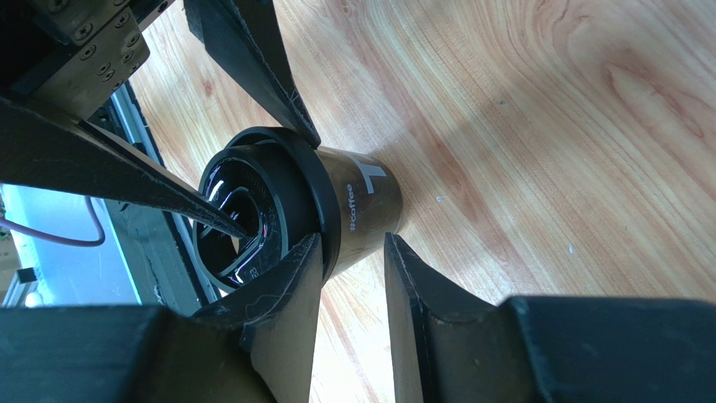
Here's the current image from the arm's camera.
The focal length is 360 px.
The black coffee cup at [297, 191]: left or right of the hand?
Left.

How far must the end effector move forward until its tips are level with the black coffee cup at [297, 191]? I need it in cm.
About 1.4 centimetres.

